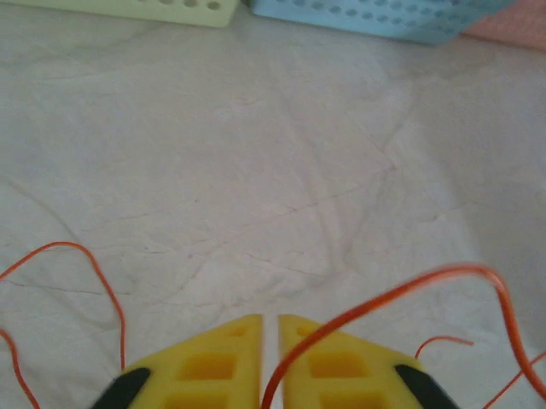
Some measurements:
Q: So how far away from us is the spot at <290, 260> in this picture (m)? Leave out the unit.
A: 0.220
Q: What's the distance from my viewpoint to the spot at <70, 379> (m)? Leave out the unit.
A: 0.166
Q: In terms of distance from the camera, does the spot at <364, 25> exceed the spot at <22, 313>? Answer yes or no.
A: yes
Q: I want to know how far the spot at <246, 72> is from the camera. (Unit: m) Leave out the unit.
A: 0.235
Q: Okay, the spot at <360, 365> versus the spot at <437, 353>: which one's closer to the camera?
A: spot at <360, 365>
